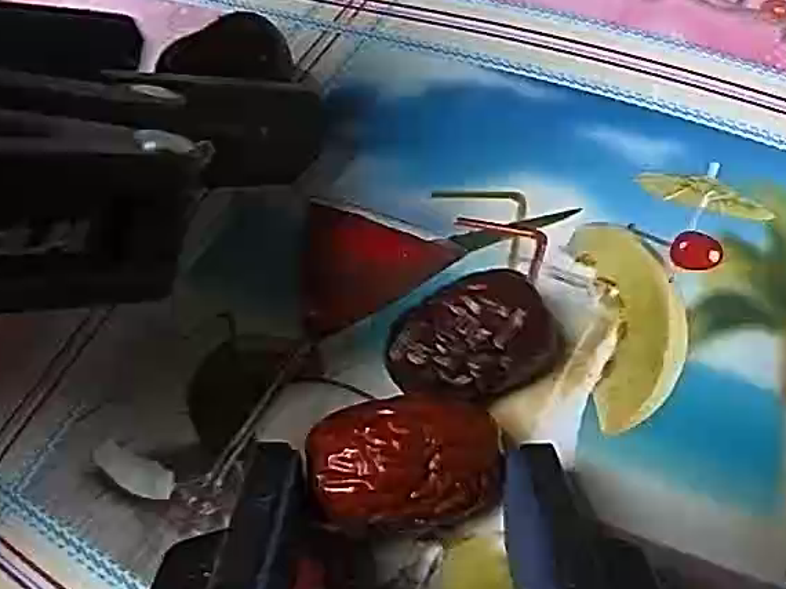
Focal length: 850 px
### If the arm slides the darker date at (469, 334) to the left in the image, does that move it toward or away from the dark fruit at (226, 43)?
toward

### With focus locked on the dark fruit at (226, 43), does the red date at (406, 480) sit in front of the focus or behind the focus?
in front of the focus

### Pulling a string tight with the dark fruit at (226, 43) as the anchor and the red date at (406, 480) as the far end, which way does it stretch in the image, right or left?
right

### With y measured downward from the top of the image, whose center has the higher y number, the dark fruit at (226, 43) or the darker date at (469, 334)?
the darker date

